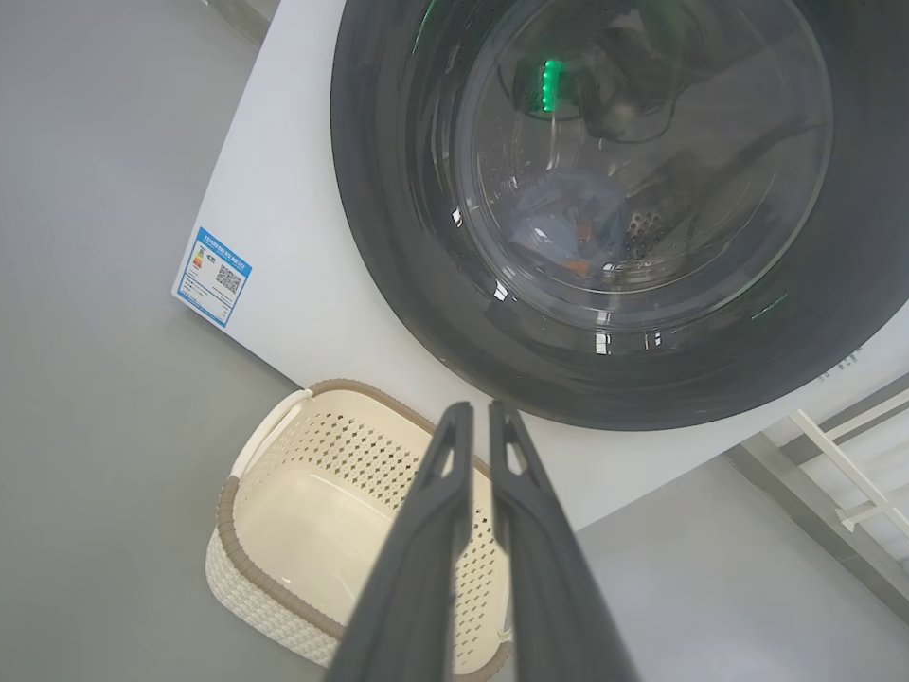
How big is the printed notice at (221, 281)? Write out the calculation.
Actual size ≈ 7.0 cm
Edge pixels: (187, 265), (241, 291)
Size in pixels = sqrt((241 - 187)^2 + (291 - 265)^2) = 60 px
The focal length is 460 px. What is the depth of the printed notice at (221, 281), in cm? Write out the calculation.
Depth = focal length * actual size / size in pixels = 460 * 7.0 / 60 = 53.7 cm
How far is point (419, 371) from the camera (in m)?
0.53
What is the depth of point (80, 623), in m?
0.34
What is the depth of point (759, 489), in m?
1.53
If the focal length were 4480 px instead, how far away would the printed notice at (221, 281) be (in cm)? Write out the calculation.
Depth = focal length * actual size / size in pixels = 4480 * 7.0 / 60 = 522.7 cm
